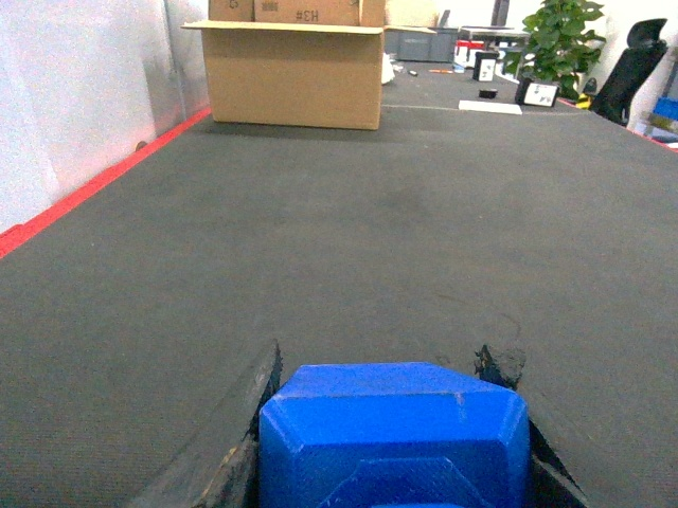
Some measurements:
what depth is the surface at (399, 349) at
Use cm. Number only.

42.5

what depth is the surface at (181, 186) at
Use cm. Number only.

78.1

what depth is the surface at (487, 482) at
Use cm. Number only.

6.4

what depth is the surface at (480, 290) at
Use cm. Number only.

51.8

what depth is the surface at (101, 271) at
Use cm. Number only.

53.2

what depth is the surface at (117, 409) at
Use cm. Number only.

35.4

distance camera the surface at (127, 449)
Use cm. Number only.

32.4

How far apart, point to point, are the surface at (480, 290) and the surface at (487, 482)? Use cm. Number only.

47.5

